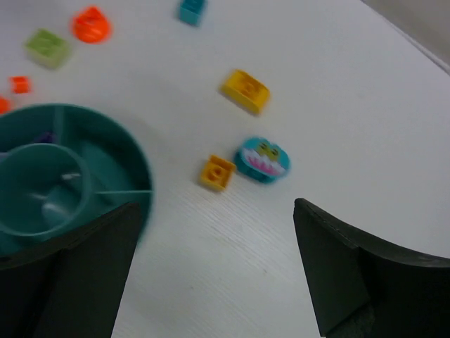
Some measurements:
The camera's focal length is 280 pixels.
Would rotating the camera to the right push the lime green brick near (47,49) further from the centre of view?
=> yes
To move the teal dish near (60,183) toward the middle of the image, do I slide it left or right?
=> right
